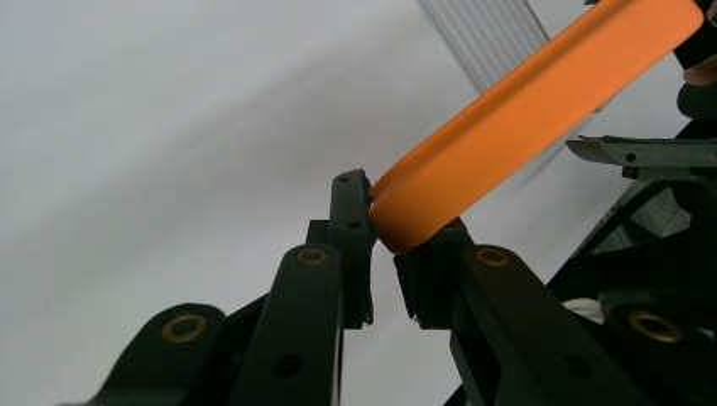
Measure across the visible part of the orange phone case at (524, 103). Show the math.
Physical size ≈ 1.7 cm
Edge pixels: (505, 78), (553, 141)
Apparent size = √((553 − 505)² + (141 − 78)²) = 79 px
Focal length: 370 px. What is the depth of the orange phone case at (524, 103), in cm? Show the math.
Distance = focal length × physical size / apparent size = 370 × 1.7 / 79 = 8.0 cm
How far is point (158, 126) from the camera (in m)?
0.211
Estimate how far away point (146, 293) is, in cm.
20.0
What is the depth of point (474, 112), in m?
0.083
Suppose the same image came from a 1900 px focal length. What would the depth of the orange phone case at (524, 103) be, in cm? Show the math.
Distance = focal length × physical size / apparent size = 1900 × 1.7 / 79 = 40.9 cm
